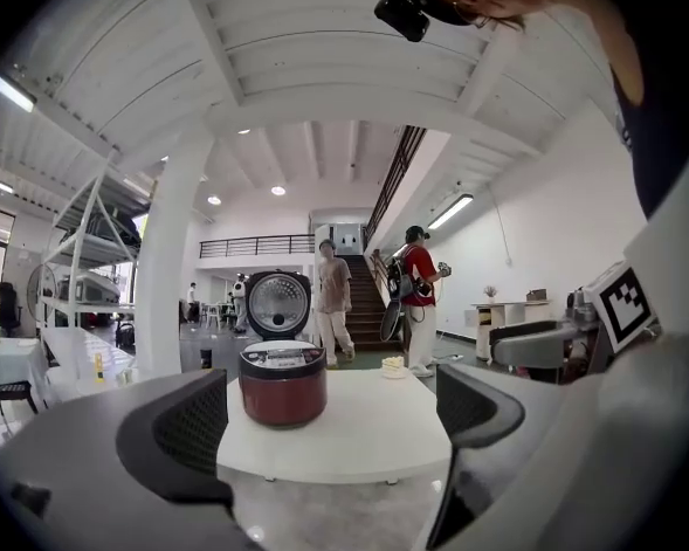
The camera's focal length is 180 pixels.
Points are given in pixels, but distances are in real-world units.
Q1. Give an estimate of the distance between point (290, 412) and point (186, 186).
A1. Just about 170 centimetres.

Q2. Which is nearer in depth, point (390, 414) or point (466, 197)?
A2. Should be point (390, 414).

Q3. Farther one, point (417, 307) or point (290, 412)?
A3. I'd go with point (417, 307).

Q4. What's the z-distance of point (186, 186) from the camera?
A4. Looks like 103 centimetres.

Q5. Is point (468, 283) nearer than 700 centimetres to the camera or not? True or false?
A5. true

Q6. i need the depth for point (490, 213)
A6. Depth: 236 centimetres.

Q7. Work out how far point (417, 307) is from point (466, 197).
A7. Looks like 188 centimetres.

